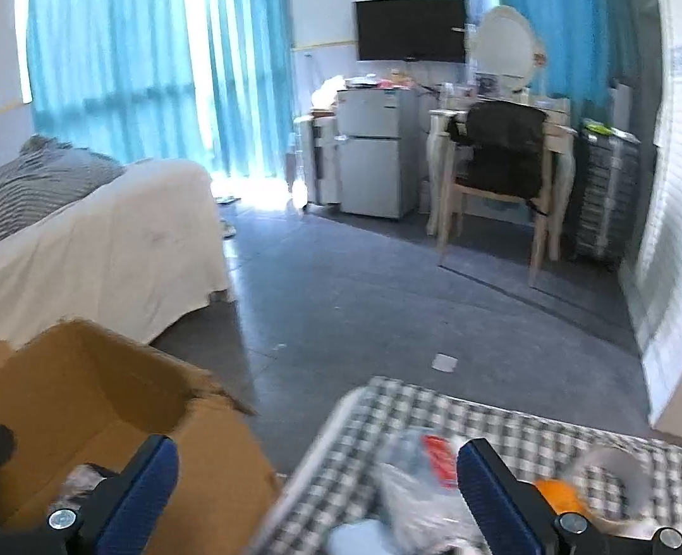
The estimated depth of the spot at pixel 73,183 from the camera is 115.0 centimeters.
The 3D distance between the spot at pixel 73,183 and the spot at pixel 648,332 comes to 221.1 centimeters.
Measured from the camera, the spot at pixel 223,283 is 151.1 centimeters away.
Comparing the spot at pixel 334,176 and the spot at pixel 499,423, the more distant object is the spot at pixel 334,176.
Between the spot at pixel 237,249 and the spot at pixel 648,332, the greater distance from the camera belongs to the spot at pixel 237,249.
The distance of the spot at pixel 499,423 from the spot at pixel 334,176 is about 224.7 centimeters.
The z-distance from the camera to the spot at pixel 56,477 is 31.2 centimeters.
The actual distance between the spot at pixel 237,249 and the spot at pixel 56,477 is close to 190.3 centimeters.
